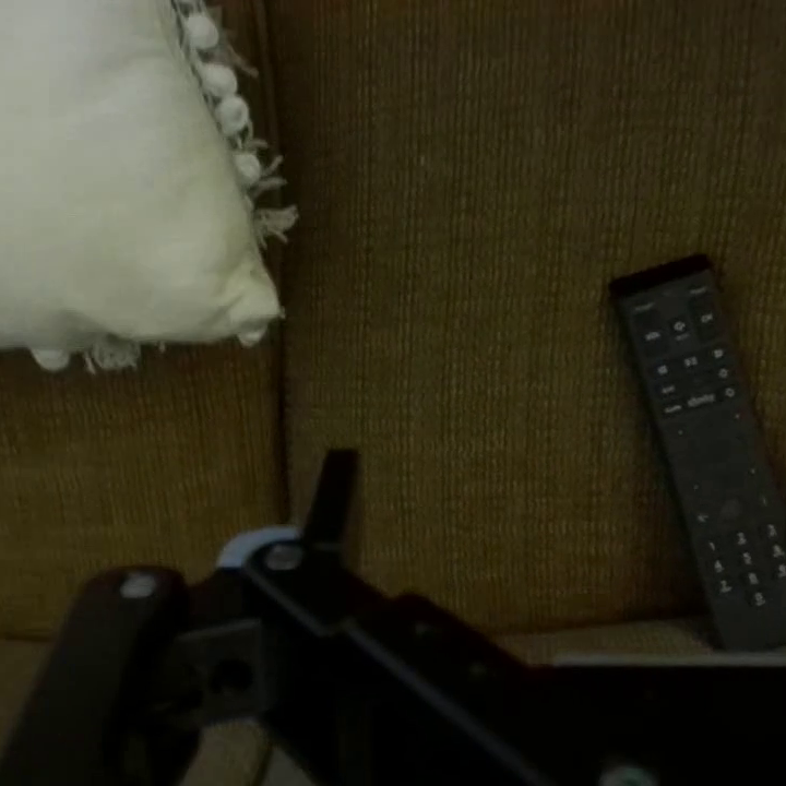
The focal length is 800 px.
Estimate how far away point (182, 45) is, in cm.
31.9
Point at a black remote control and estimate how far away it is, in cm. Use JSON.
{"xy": [705, 447], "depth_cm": 35.9}
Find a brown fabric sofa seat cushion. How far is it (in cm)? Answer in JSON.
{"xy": [472, 274], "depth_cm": 38.0}
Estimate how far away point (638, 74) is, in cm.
35.1
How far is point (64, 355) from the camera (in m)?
0.353
